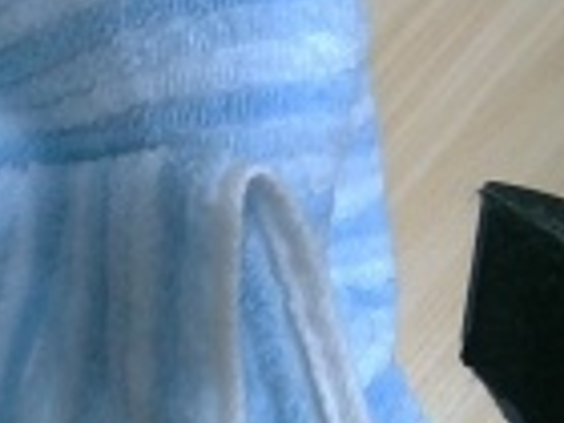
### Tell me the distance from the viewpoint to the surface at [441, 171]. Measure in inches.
10.6

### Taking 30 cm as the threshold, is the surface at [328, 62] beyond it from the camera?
No.

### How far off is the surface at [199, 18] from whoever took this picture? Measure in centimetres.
13.9

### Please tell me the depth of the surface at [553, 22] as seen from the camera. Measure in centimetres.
31.7

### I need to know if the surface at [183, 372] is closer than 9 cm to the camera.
No.

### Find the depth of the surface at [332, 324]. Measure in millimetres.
139

